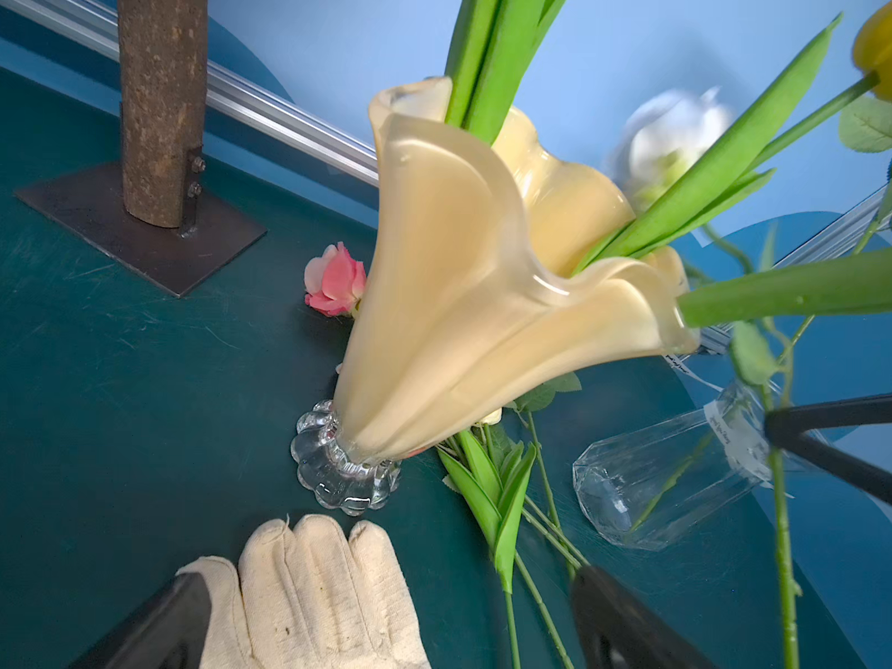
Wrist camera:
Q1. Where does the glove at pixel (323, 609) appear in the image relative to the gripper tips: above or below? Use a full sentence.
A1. In the image, the glove at pixel (323, 609) is below the gripper tips.

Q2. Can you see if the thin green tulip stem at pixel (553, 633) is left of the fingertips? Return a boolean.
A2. False

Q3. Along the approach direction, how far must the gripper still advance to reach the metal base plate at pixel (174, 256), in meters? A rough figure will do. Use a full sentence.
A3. Projected onto the approach axis, the distance from the fingertips to the metal base plate at pixel (174, 256) comes to 0.26 m.

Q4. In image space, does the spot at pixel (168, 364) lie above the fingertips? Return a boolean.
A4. True.

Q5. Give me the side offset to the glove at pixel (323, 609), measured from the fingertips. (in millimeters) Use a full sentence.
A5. The lateral move that lines the hand up with the glove at pixel (323, 609) is 40 mm left.

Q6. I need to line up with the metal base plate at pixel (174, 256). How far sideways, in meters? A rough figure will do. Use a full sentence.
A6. The lateral shift required before the jaws line up with the metal base plate at pixel (174, 256) is 0.18 m left.

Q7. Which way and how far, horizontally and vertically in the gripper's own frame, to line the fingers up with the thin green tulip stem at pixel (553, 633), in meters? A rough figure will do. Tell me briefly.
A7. It's 0.12 m right and 0.21 m down.

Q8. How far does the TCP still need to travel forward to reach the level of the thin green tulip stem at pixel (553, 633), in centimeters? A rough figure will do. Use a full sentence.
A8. Projected onto the approach axis, the distance from the fingertips to the thin green tulip stem at pixel (553, 633) comes to 10 cm.

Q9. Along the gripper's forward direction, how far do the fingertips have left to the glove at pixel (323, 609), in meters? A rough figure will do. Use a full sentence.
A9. Along where the gripper points, the separation between its tips and the glove at pixel (323, 609) is 0.07 m.

